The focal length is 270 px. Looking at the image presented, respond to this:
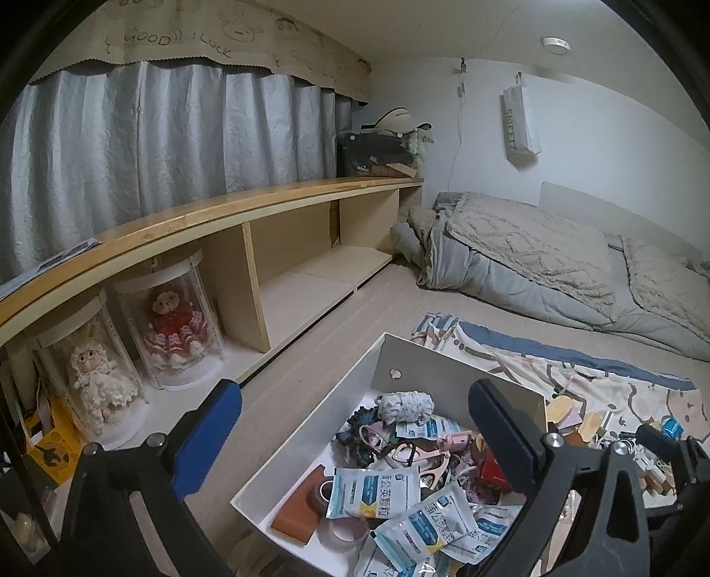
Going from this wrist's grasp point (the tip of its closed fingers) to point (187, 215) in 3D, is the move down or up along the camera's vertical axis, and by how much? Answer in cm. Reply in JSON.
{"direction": "up", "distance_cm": 14.6}

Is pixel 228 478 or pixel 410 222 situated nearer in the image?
pixel 228 478

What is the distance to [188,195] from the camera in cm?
54.5

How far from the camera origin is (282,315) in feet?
2.021

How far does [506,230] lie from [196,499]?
1019mm

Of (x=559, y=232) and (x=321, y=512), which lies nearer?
(x=321, y=512)

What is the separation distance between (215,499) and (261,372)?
0.863 feet

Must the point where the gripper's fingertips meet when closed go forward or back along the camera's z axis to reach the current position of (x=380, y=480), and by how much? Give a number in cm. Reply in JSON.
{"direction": "forward", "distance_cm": 11.9}

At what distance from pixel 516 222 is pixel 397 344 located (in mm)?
742

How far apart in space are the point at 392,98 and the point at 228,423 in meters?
1.417

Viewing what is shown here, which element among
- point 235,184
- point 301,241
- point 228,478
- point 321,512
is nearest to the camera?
point 321,512

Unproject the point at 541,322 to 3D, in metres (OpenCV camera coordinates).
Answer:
(0.577, 0.054, 0.691)

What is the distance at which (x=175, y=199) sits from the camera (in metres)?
0.526

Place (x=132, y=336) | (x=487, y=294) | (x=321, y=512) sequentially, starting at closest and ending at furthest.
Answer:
1. (x=321, y=512)
2. (x=132, y=336)
3. (x=487, y=294)

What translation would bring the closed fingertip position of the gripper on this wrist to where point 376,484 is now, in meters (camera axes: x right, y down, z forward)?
(0.026, 0.157, 0.115)

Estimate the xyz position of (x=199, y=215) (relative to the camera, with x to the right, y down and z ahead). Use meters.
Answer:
(-0.198, -0.115, 0.301)

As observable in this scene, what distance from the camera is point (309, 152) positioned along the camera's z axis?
0.900m

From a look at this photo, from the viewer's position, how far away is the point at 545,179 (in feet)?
2.873

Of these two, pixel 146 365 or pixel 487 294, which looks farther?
pixel 487 294

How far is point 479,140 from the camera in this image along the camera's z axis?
951 millimetres

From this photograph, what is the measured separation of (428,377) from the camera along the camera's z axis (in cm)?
38.4

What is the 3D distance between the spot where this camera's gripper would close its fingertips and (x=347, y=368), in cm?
38.7

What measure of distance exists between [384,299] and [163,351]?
0.568 m

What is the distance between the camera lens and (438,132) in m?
1.024

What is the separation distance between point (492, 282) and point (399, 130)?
679mm

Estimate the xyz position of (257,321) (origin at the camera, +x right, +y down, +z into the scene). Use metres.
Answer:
(-0.166, 0.029, 0.460)

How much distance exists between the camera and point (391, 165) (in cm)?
99.1
